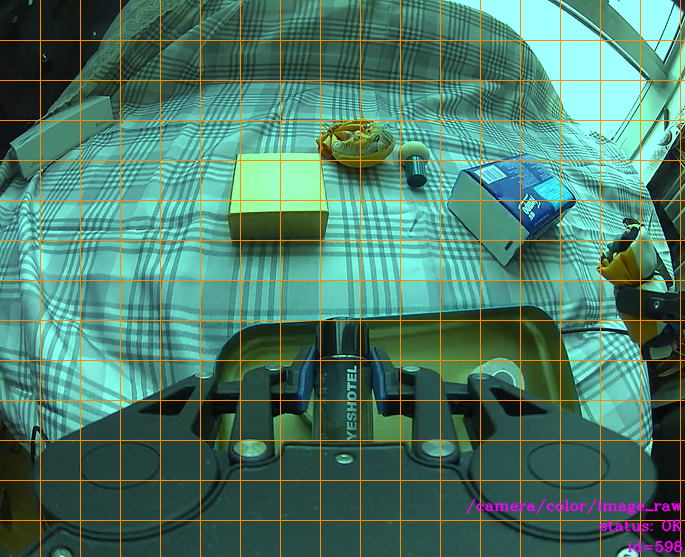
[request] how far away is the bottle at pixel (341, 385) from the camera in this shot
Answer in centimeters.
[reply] About 12.2 cm
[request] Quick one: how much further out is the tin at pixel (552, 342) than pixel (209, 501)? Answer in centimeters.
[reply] About 22.3 cm
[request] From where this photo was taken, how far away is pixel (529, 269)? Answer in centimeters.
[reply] About 32.6 cm
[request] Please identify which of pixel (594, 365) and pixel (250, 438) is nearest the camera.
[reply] Pixel (250, 438)
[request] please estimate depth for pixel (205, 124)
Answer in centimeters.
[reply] About 38.4 cm
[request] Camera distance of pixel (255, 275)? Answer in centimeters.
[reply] About 26.7 cm
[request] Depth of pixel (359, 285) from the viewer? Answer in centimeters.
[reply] About 27.9 cm
